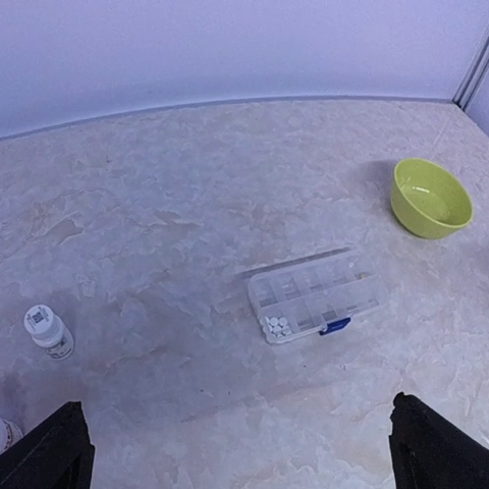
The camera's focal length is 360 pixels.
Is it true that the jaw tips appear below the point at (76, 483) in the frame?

no

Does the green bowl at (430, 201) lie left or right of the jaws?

right

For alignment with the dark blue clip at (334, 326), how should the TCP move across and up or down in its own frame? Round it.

right: 4 in, down: 5 in

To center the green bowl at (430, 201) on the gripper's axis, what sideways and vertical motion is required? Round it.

right: 10 in, down: 2 in

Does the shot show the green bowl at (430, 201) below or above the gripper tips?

above

